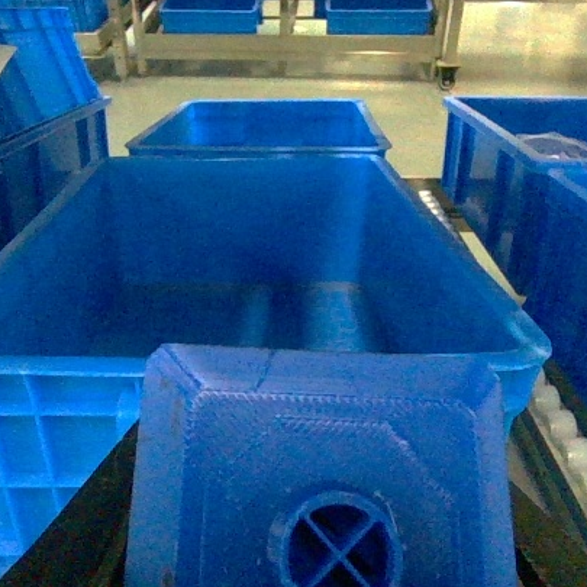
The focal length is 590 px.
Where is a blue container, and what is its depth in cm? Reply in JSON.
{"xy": [361, 510], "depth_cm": 6.1}
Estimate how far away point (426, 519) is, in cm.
6.1
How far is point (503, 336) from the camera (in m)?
0.313
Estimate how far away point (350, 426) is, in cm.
6.1
